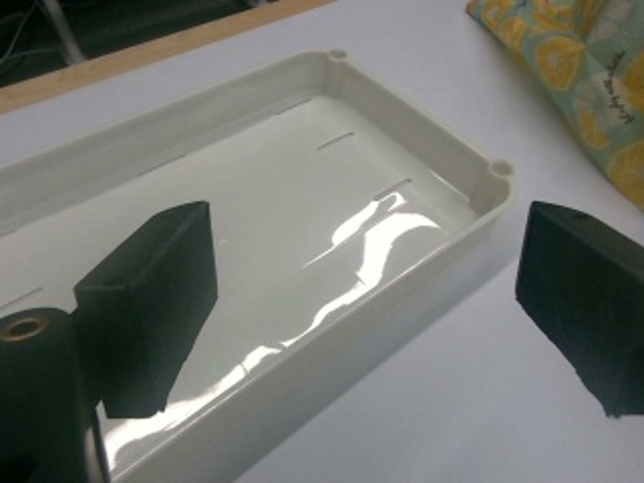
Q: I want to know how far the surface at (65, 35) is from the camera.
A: 1.510 m.
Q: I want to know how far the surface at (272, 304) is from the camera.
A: 0.251 m.
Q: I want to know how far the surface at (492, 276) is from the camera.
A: 0.264 m.
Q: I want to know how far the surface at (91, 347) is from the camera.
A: 0.074 m.
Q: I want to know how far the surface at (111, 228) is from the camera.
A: 0.283 m.
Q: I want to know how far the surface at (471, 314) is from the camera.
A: 0.248 m.
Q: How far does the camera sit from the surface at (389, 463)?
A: 0.201 m.
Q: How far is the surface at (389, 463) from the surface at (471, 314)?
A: 0.095 m.
